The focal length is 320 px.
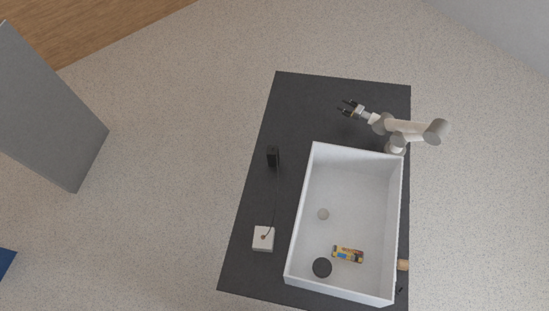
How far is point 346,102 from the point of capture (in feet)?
5.569

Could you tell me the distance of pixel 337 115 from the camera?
1795 mm

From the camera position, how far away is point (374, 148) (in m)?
1.681

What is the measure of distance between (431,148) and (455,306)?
3.891 feet

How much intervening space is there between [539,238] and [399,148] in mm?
1546

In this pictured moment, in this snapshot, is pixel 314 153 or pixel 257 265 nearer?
pixel 257 265

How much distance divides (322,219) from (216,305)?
3.859 ft

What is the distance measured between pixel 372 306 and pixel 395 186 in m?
0.513

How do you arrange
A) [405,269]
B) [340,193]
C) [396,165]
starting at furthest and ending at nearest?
[340,193] > [396,165] > [405,269]

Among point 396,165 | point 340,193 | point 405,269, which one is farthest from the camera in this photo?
point 340,193

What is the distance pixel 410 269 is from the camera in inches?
87.00

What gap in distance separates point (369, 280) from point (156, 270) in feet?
5.270

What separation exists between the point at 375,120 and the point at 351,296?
834mm

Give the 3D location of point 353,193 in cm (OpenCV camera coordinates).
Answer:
(38.3, 18.5, 156.5)

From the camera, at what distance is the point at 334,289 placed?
119.2 cm

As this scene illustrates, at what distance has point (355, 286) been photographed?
53.72 inches

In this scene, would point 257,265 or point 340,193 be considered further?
point 340,193

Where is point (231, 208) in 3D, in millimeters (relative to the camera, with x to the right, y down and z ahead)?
(-336, 417, 2509)

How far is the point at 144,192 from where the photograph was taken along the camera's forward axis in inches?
103.49

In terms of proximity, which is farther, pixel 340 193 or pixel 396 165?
pixel 340 193

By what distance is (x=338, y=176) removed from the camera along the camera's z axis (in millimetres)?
1613

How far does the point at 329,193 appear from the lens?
1.573 meters

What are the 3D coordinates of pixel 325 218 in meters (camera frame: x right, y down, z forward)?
(0.233, 0.290, 1.474)
